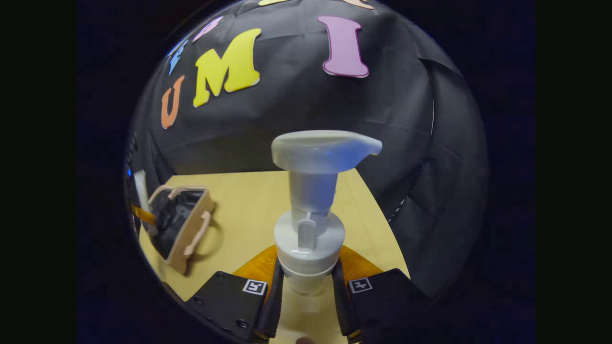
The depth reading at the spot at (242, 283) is 3.0 inches.
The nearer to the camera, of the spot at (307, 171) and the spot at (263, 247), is the spot at (307, 171).
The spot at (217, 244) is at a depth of 12.6 inches.
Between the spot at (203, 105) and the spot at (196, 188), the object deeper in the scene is the spot at (203, 105).
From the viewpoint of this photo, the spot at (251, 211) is 16.9 inches away.
